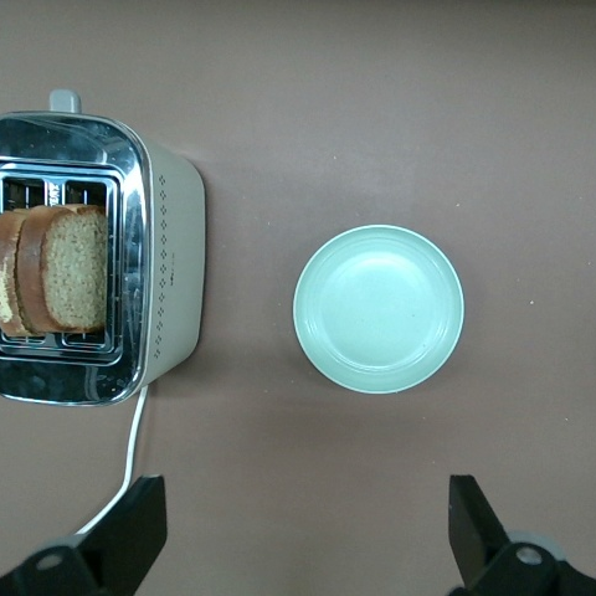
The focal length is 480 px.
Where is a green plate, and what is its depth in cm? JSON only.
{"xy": [378, 298], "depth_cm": 57.9}
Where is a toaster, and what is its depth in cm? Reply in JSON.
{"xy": [60, 155], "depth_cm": 39.0}
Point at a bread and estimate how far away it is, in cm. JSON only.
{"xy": [60, 263], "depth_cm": 37.5}
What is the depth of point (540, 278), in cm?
58.1
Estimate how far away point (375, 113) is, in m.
0.56
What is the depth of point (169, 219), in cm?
44.6
